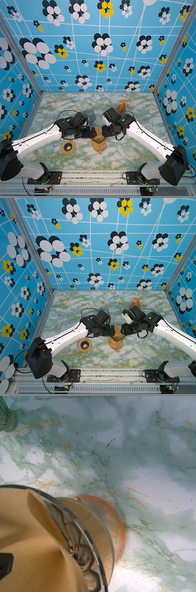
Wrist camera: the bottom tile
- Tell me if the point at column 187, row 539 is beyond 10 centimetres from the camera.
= yes
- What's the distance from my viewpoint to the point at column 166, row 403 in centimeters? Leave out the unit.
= 22.7
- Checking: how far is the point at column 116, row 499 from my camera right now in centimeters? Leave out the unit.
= 24.4
